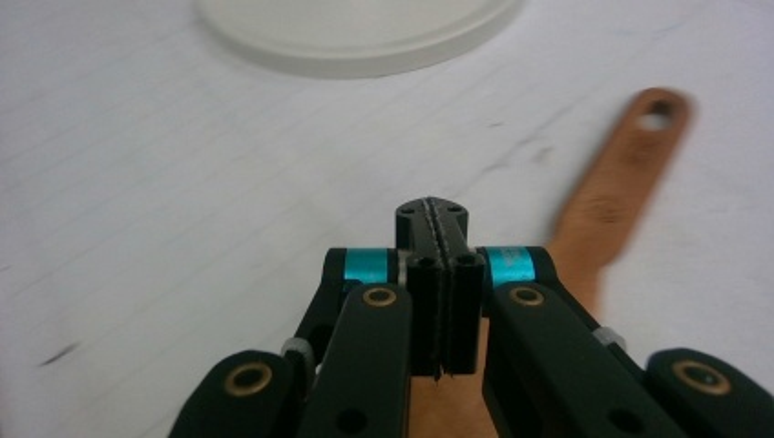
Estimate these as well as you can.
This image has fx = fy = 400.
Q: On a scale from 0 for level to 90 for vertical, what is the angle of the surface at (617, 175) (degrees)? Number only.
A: 7
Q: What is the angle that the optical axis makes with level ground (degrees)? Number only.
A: 57
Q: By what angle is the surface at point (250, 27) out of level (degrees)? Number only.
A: 0
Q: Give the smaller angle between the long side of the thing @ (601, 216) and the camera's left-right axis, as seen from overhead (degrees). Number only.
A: 53
